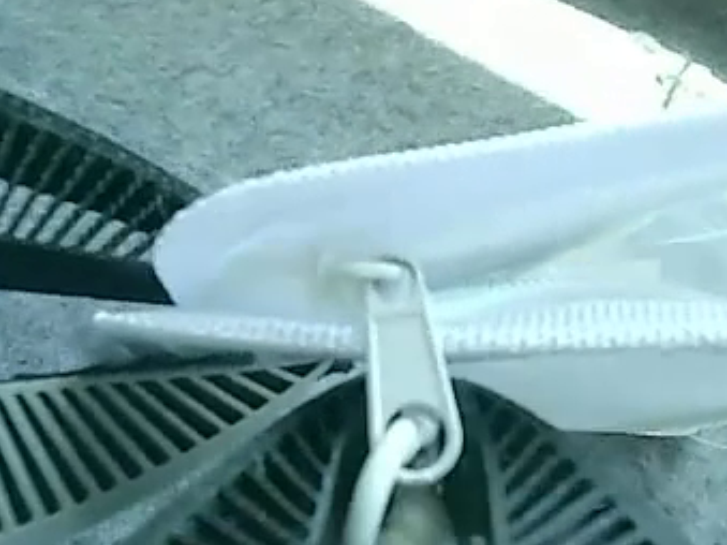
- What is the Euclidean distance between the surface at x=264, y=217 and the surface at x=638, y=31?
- about 362 mm
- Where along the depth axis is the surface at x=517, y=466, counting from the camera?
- about 102 mm
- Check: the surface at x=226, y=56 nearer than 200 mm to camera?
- no
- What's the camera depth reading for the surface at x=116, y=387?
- about 127 mm
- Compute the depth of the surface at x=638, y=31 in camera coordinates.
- about 429 mm
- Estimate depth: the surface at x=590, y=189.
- about 111 mm
